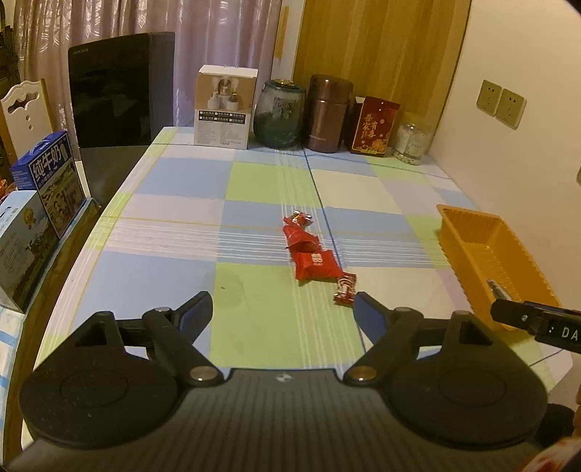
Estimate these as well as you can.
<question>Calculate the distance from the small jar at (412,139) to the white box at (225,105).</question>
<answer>It comes to 514 mm.</answer>
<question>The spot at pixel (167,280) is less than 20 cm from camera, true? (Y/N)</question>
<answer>N</answer>
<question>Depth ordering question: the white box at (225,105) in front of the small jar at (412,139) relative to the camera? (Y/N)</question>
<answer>Y</answer>
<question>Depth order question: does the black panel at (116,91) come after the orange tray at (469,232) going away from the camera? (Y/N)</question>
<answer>Y</answer>
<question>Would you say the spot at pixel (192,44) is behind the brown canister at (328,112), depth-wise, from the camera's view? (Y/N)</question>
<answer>Y</answer>
